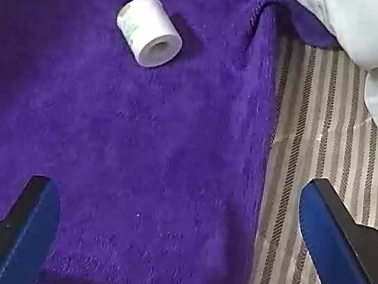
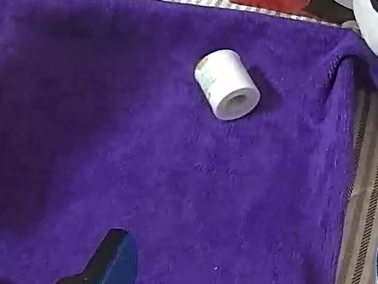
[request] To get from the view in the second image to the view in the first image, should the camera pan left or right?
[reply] right
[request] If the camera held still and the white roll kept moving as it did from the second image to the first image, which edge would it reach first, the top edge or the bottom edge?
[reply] the top edge
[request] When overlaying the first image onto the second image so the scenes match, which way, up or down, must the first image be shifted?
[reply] down
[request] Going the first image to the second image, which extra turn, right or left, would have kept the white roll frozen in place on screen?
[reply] right
